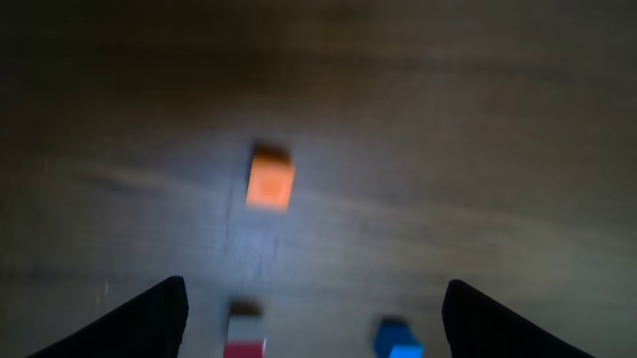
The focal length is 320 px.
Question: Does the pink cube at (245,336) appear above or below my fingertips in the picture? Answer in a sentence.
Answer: In the picture, the pink cube at (245,336) is below the fingertips.

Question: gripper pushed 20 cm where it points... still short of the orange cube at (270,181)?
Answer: No.

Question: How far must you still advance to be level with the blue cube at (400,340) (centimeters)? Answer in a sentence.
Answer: The forward offset of the blue cube at (400,340) from the gripper's fingertips along the gripper's pointing direction is 9.6 cm.

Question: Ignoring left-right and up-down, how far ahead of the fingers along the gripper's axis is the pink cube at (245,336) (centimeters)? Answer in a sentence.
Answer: To be level with the pink cube at (245,336), the gripper must still advance 7.3 cm.

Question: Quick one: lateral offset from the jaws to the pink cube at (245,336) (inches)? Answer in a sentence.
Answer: Lining my fingers up with the pink cube at (245,336) takes a sideways move of 2.0 in to the left.

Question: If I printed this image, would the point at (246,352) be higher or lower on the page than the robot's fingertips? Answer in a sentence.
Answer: In the image, the point at (246,352) appears lower than the robot's fingertips.

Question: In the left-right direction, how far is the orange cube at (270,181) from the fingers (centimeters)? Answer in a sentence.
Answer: Measured left/right from the fingertips, the orange cube at (270,181) sits 3.1 cm to the left.

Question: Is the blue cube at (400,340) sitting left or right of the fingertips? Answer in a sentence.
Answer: Horizontally, the blue cube at (400,340) is offset from the gripper to the right.

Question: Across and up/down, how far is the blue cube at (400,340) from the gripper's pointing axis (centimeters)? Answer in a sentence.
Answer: Aligning the claw with the blue cube at (400,340) in the gripper's own frame takes 6.1 cm to the right and 14.3 cm down.

